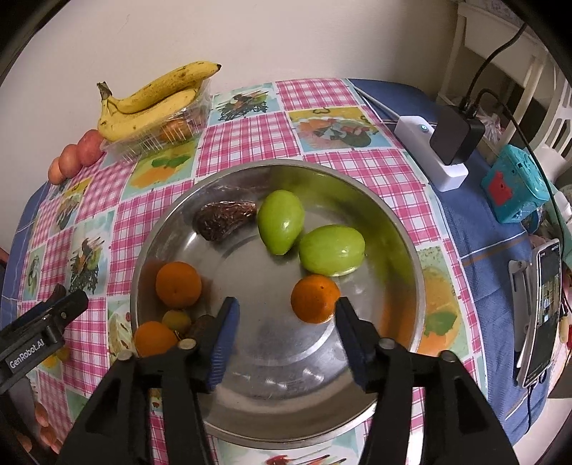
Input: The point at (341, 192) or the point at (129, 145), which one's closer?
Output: point at (341, 192)
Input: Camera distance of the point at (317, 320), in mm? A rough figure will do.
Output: 146
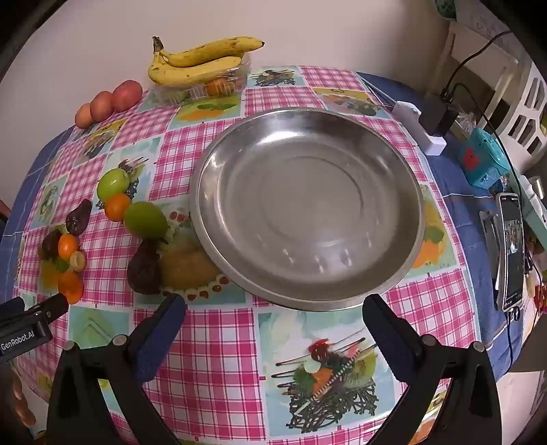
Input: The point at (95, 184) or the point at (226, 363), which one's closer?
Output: point at (226, 363)
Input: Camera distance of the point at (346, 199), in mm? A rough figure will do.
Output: 218
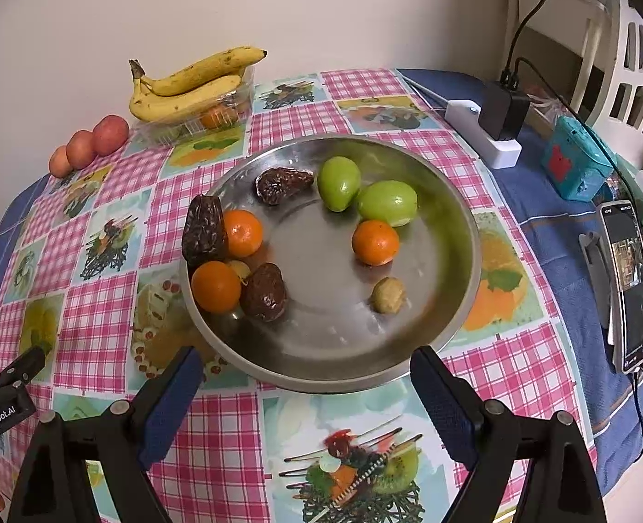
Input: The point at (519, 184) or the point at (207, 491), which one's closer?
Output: point at (207, 491)
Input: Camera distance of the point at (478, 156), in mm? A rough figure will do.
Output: 276
